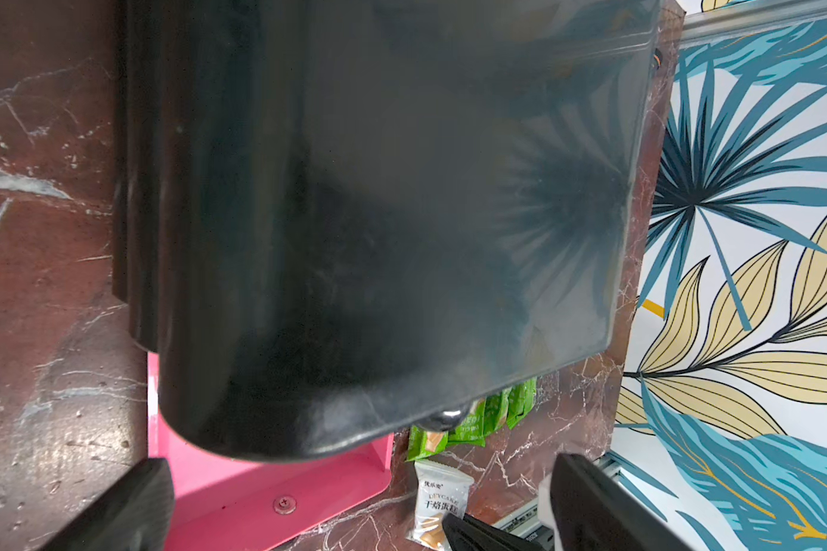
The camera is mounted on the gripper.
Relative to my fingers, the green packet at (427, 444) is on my right.
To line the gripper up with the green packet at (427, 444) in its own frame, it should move 64 mm to the right and 240 mm down.
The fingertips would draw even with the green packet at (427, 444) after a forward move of 196 mm.
